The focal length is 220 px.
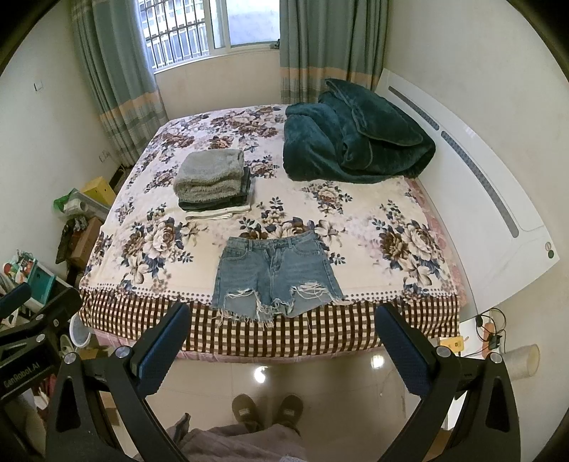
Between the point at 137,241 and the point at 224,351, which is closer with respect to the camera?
the point at 224,351

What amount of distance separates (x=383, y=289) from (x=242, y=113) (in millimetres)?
1771

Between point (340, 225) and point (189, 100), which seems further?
point (189, 100)

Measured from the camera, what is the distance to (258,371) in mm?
1116

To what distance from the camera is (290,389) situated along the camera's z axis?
3.434 feet

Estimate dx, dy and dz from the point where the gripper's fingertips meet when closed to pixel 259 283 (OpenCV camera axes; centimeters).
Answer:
(-9.4, 12.8, 70.5)

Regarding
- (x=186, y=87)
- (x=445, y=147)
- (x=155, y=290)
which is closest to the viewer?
(x=155, y=290)

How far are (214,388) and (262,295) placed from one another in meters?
0.783

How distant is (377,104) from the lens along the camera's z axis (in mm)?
1047

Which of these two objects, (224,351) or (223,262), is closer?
(224,351)

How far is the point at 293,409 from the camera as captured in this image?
3.055ft

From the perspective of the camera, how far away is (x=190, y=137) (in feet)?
4.963

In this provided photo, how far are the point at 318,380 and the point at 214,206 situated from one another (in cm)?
111.1

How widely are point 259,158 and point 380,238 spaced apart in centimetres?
86.0

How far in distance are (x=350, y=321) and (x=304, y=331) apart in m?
0.176

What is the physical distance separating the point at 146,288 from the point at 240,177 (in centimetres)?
64.2

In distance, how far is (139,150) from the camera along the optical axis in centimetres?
206.4

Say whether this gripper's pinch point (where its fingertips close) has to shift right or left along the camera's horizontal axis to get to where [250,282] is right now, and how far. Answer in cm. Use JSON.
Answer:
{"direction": "left", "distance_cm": 12.9}

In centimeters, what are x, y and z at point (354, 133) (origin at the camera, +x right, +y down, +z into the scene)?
(37.9, -57.6, 102.6)

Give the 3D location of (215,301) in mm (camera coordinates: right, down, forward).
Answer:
(-260, 233, 792)

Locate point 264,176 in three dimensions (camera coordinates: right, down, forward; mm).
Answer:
(-104, -368, 1205)

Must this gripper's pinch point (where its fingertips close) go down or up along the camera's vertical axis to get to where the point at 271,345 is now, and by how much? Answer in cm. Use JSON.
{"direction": "down", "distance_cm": 34.1}

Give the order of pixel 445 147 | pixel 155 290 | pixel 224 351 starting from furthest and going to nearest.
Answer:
pixel 445 147 → pixel 155 290 → pixel 224 351

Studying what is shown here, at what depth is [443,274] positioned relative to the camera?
2.779ft

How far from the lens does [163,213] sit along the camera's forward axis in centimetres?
105.8

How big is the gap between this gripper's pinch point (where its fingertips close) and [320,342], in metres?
0.693

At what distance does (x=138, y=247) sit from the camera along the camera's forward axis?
94.4 cm
